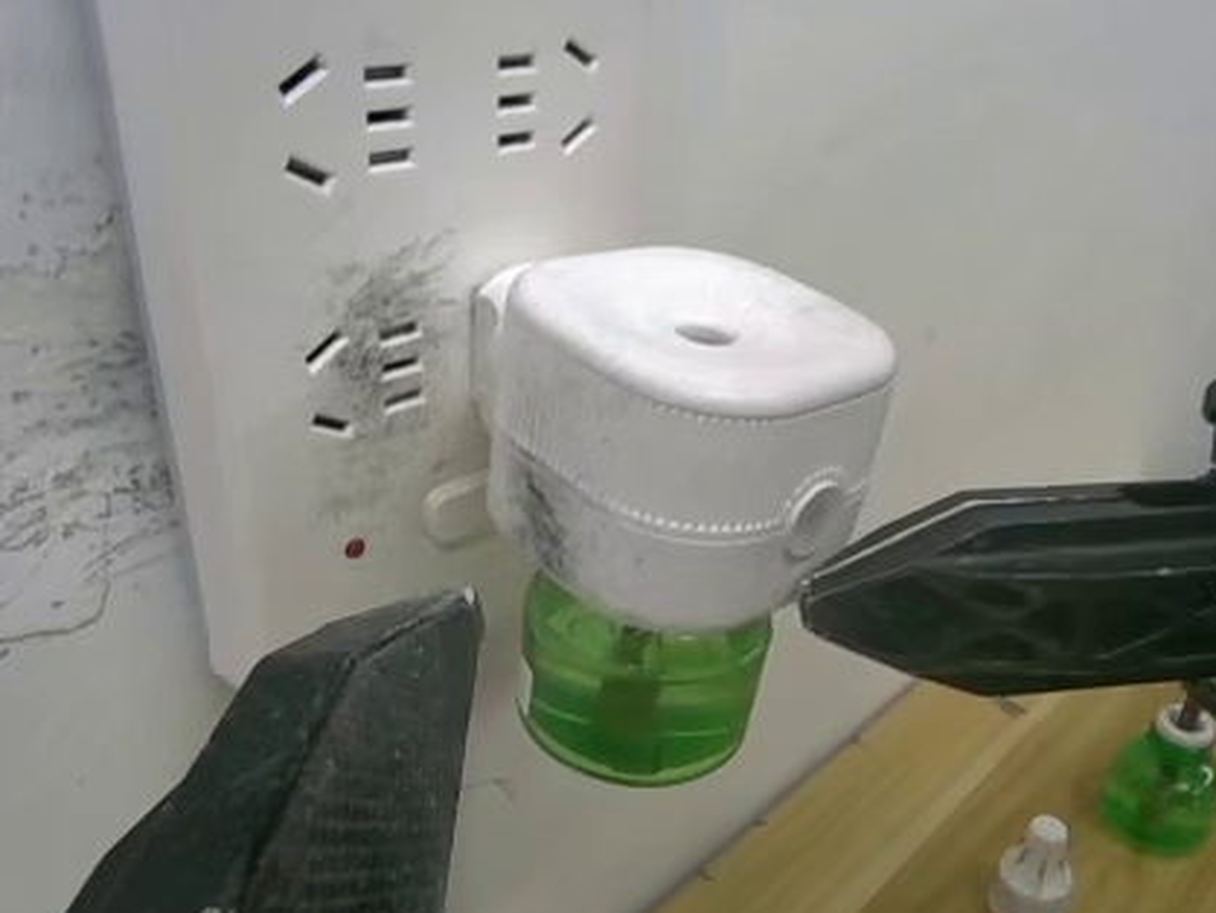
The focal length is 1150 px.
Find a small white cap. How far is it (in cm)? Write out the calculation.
Location: (1031, 870)
Endpoints: (996, 875), (1072, 875)
Span in the image = 1072 − 996 = 76 px
Physical span ≈ 2.7 cm
Distance = focal length × physical span ÷ span in the image = 1150 × 2.7 ÷ 76 = 40.9 cm
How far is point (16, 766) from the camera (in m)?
0.193
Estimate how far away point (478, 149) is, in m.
0.178
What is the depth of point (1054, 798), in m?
0.478
